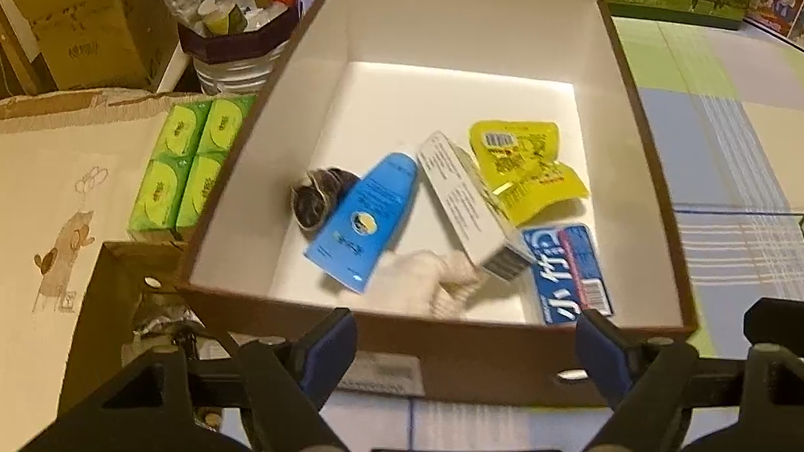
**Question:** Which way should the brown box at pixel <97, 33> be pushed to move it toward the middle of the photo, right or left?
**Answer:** right

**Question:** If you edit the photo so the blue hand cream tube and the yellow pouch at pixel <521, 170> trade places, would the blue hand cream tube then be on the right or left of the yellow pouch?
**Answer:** right

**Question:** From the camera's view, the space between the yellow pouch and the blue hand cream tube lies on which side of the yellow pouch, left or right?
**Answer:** left

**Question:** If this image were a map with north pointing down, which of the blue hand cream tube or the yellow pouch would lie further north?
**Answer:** the blue hand cream tube

